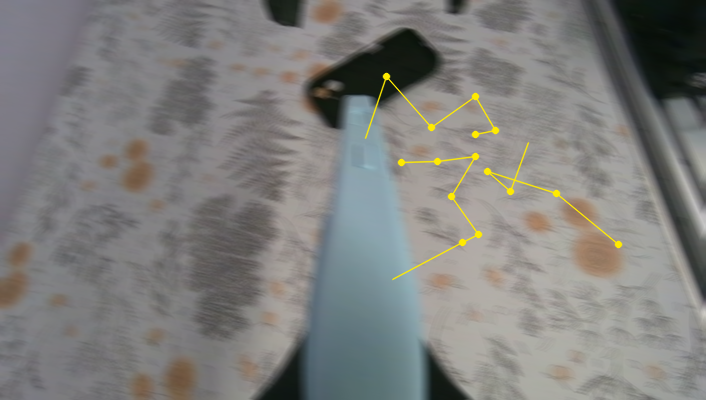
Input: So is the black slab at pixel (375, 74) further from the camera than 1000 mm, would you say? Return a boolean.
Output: false
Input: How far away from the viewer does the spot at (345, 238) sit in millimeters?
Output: 64 mm
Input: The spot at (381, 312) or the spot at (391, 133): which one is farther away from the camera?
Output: the spot at (391, 133)
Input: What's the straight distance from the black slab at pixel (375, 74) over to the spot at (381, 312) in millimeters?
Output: 408 mm
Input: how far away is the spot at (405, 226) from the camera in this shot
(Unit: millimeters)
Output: 354 mm
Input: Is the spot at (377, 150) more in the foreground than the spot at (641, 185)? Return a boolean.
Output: true
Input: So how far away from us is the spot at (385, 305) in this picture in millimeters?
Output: 58 mm
